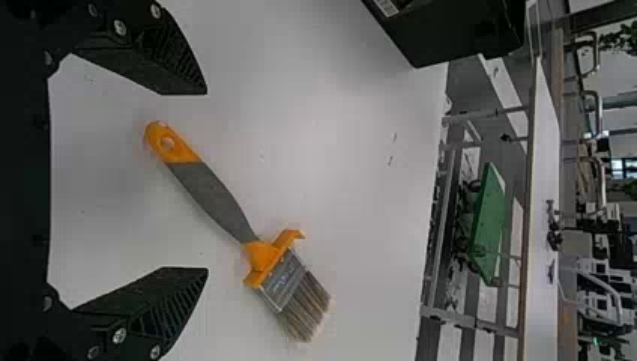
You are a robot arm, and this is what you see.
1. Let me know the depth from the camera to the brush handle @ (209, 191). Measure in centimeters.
Roughly 23.8 centimeters
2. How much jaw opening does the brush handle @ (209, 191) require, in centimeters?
Roughly 2.1 centimeters
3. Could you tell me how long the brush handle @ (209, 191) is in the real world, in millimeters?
Roughly 114 millimeters
